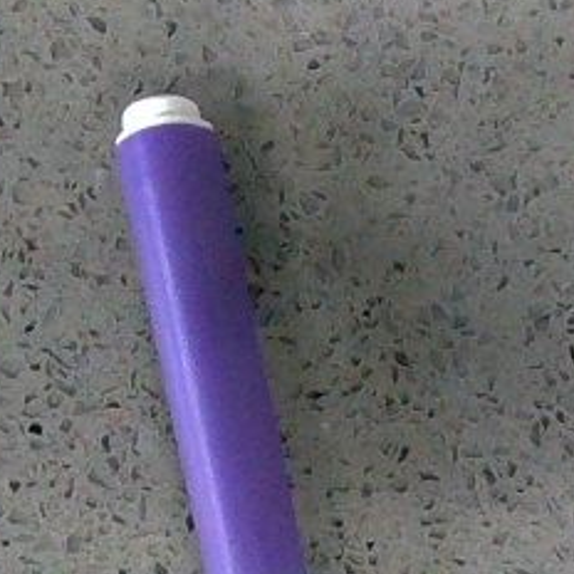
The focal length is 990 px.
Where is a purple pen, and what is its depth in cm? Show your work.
Position in the image: (169, 157)
Edge pixels: (199, 541), (295, 521)
Span in the image = √((295 − 199)² + (541 − 521)²) = 98 px
True span ≈ 1.5 cm
Distance = focal length × true span / span in the image = 990 × 1.5 / 98 = 15.2 cm
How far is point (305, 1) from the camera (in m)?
0.17
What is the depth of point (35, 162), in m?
0.16
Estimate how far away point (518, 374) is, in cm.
16.4
